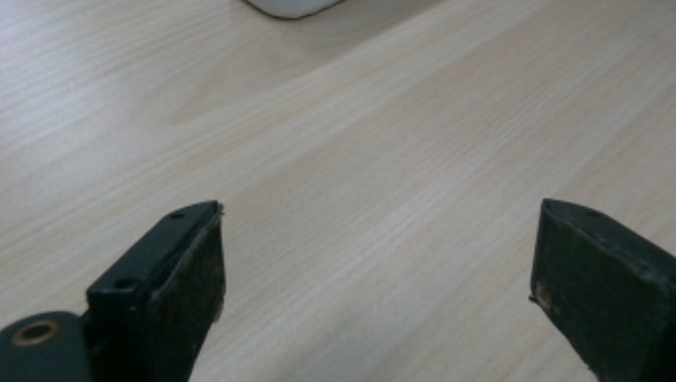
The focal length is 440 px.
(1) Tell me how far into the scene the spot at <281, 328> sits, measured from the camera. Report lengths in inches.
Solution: 5.3 inches
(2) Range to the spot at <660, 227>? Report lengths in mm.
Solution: 165 millimeters
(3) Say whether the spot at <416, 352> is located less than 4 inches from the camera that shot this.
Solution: No
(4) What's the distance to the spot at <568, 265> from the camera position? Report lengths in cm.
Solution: 8.5 centimeters
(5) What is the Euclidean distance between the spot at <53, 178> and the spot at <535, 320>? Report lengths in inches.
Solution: 7.0 inches
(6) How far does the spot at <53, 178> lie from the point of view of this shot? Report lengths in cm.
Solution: 16.5 centimeters
